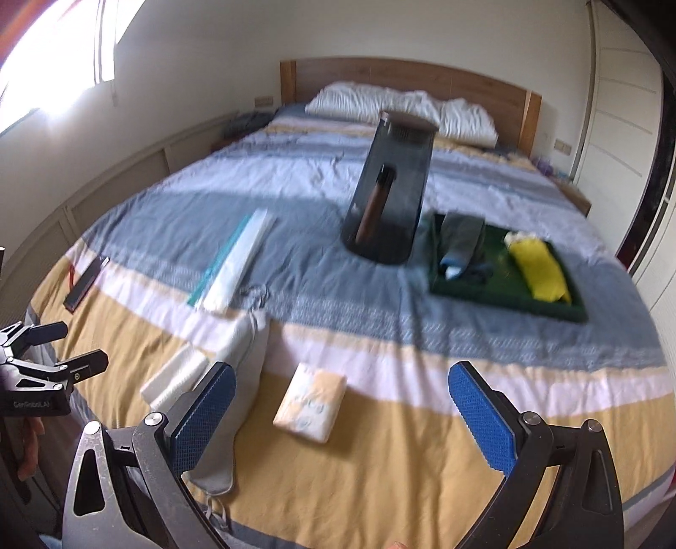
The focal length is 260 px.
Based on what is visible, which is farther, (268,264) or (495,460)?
(268,264)

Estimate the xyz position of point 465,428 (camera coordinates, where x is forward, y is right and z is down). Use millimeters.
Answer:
(258, 148, 166)

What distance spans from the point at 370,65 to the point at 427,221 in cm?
154.5

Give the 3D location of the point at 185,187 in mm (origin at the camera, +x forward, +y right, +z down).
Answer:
(729, -530, -344)

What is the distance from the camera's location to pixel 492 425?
2.71 inches

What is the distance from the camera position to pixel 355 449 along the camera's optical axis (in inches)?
9.81

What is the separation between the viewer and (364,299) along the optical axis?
400 millimetres

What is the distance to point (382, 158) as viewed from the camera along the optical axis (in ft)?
1.176

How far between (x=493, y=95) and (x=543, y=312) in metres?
1.708

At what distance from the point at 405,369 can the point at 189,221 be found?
596mm

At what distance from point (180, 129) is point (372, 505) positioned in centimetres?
196.8

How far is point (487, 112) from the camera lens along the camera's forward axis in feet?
4.199

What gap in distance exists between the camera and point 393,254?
464mm

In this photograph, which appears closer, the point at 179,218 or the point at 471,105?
the point at 179,218

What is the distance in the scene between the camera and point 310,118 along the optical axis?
1.321m

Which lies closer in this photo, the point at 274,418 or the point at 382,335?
the point at 274,418

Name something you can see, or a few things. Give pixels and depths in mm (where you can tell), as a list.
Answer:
- green tray (507, 295): 377 mm
- phone (86, 280)
- dark tapered bin (390, 194): 384 mm
- folded white cloth (175, 378): 282 mm
- small tissue pack (310, 399): 270 mm
- long grey soft pouch (238, 380)

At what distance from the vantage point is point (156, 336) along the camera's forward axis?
1.117 feet
